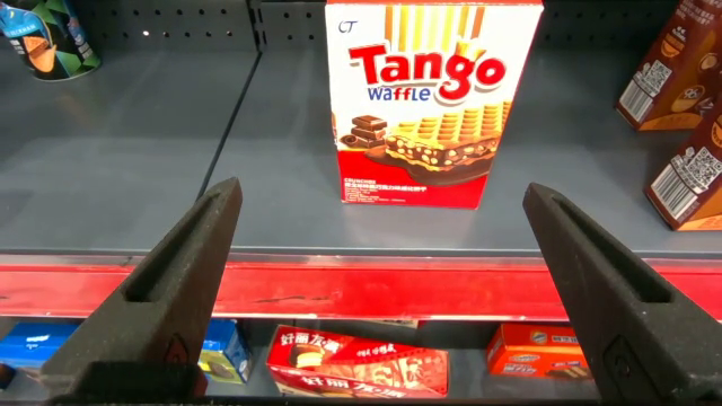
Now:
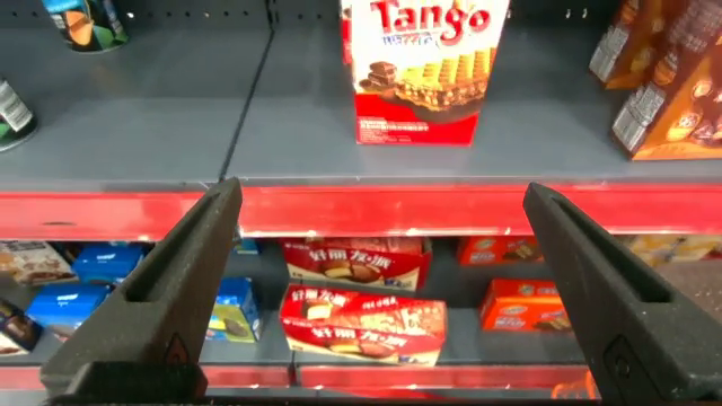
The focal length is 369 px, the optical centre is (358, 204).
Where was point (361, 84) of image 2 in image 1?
[343, 140]
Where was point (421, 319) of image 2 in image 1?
[421, 371]
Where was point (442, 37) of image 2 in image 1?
[442, 89]
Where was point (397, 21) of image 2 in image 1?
[385, 71]
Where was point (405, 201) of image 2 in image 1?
[396, 281]
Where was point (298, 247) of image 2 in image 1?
hidden
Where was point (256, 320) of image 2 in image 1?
[243, 362]
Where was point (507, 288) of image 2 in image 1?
[517, 335]
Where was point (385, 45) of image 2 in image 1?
[370, 97]
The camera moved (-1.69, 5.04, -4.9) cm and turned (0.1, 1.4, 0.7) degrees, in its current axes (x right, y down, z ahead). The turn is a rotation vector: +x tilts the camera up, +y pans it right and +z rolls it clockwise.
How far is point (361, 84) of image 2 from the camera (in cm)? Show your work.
Match in image 1: (343, 140)
Lens distortion: small
Corrected for the turn = (343, 140) rotated by (-0.1, -1.4, -0.7) degrees = (333, 141)
Disparity in y = 141 - 84 = 57 px
Pixels from centre = 141 - 204 = -63 px
Depth = (focal length × move down - pixels from centre × move ahead) / disparity = (369 × 5.04 - (-63) × (-4.9)) / 57 = (1859.76 - 308.7) / 57 = 1551.06 / 57 = 27.2 cm
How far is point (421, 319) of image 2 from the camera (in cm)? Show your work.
Match in image 1: (421, 371)
Lens distortion: small
Corrected for the turn = (421, 371) rotated by (-0.1, -1.4, -0.7) degrees = (414, 370)
Disparity in y = 370 - 319 = 51 px
Pixels from centre = 370 - 204 = 166 px
Depth = (focal length × move down - pixels from centre × move ahead) / disparity = (369 × 5.04 - 166 × (-4.9)) / 51 = (1859.76 - (-813.4)) / 51 = 2673.16 / 51 = 52.4 cm
